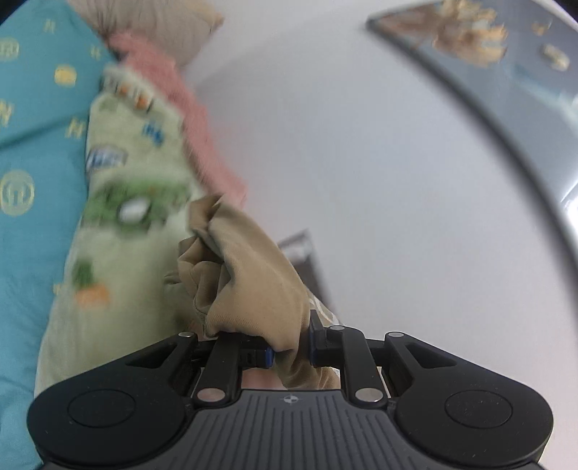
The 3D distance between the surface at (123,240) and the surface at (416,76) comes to seventy-six centimetres.
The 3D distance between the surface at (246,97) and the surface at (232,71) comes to twenty-six centimetres.
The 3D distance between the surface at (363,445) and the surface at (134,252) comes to thirty-two centimetres.
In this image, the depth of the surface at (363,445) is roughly four centimetres.
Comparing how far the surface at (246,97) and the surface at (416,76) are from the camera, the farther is the surface at (246,97).
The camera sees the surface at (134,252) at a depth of twenty-nine centimetres.
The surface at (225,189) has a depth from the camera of fifty centimetres.
